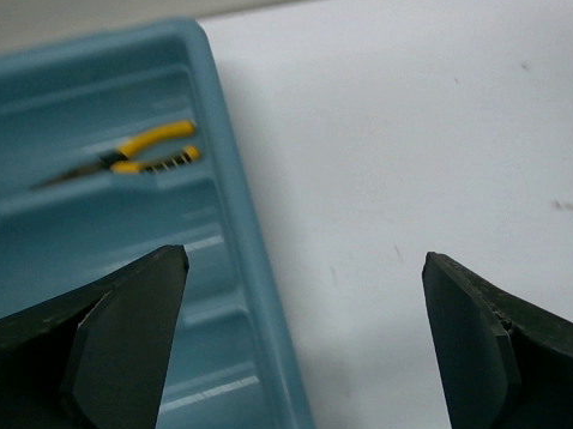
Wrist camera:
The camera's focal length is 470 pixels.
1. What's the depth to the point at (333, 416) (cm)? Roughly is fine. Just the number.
39
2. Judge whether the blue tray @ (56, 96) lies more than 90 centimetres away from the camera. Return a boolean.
False
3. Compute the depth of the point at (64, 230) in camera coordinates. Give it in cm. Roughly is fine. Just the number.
42
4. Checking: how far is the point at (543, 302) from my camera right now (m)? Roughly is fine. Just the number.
0.41
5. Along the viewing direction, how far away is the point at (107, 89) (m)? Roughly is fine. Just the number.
0.45
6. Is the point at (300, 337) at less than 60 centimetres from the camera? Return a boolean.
True
